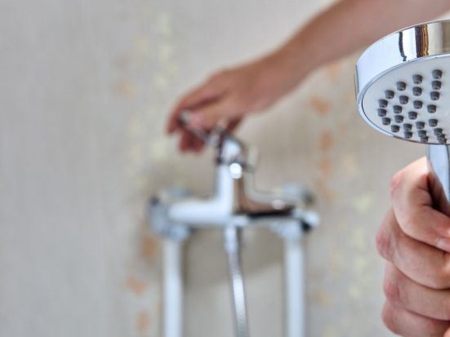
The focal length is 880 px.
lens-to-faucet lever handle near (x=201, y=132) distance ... 89 cm
